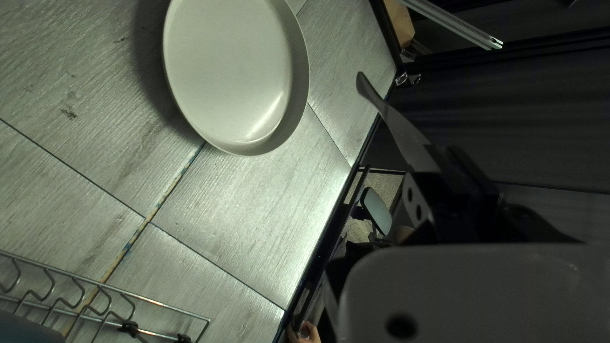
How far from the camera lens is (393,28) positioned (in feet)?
2.565

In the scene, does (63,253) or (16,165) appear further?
(63,253)

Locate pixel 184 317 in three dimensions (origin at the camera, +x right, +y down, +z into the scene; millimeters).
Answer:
(-152, 189, 442)

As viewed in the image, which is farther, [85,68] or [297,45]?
[297,45]

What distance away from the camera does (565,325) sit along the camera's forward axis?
0.064 meters

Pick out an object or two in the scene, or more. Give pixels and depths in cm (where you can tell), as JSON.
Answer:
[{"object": "knife", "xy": [391, 119]}, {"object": "rack", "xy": [71, 300], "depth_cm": 34.3}]

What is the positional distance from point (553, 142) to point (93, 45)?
156.7 cm

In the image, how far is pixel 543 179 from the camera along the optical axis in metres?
1.408

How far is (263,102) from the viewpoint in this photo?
52.2cm

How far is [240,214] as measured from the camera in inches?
19.84

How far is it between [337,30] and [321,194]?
0.316 m

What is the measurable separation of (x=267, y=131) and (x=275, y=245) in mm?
185

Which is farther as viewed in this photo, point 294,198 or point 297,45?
point 294,198

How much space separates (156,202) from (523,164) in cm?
152.4

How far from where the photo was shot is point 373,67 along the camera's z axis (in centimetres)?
76.8

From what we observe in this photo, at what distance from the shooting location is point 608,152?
1.247 m

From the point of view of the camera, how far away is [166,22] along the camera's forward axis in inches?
14.99

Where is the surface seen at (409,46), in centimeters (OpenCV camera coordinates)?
(26.5, -31.1, 85.3)
